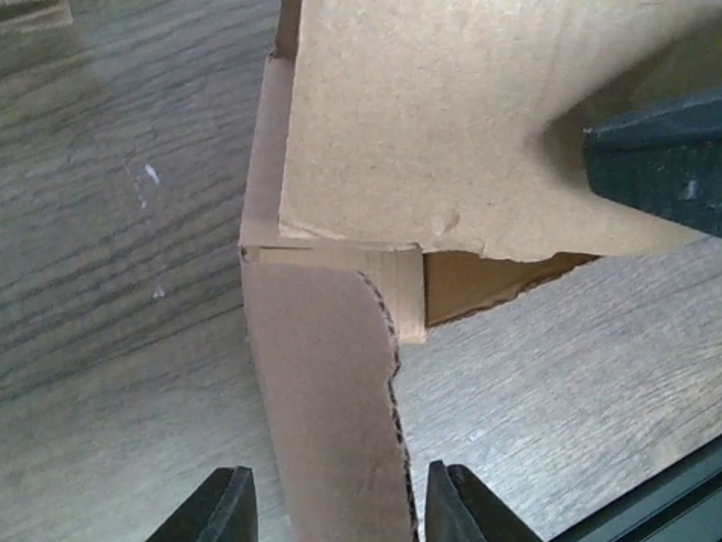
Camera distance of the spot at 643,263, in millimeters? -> About 356 mm
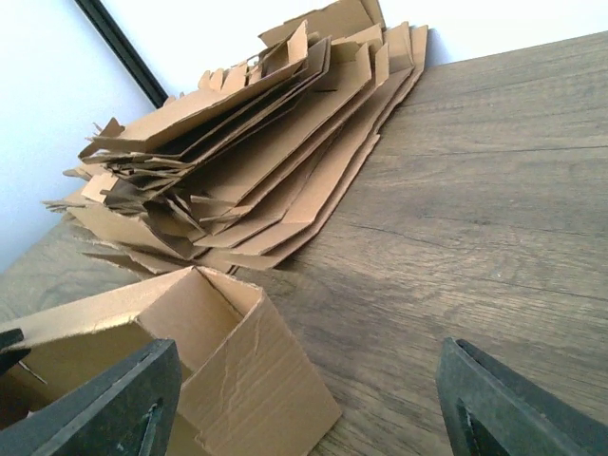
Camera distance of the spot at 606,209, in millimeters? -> About 205 mm
